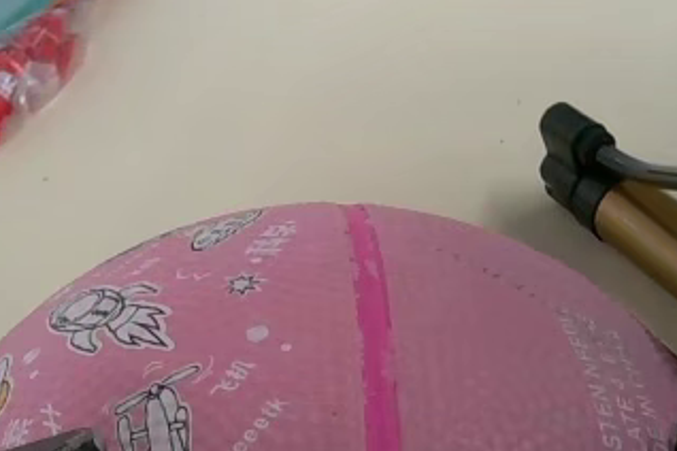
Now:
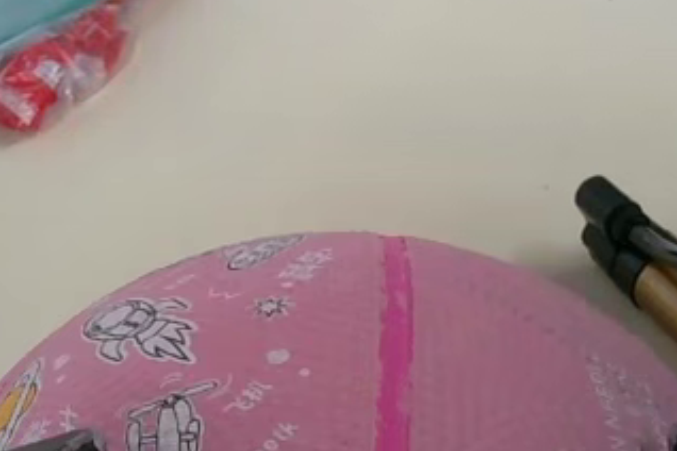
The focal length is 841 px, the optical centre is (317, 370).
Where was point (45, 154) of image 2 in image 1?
[7, 165]
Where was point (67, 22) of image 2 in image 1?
[14, 31]
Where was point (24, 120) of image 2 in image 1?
out of view
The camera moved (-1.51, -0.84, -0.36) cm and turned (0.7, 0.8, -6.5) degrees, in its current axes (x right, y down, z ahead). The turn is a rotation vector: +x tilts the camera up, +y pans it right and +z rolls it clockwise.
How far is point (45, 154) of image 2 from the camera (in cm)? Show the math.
Same point in image 1: (7, 165)
Lens distortion: small
With the camera's turn undone = (7, 165) rotated by (-0.7, -0.8, 6.5) degrees = (19, 140)
Disparity in x = 19 - 45 = -26 px
Pixels from centre = 19 - 317 = -298 px
Depth = (focal length · move right - pixels from centre · move ahead) / disparity = (841 · (-1.51) - (-298) · (-0.36)) / (-26) = (-1269.91 - 107.28) / (-26) = -1377.19 / (-26) = 53.0 cm
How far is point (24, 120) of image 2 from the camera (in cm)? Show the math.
Same point in image 1: out of view, so can't triangulate
Depth by eye ≈ 54.2 cm
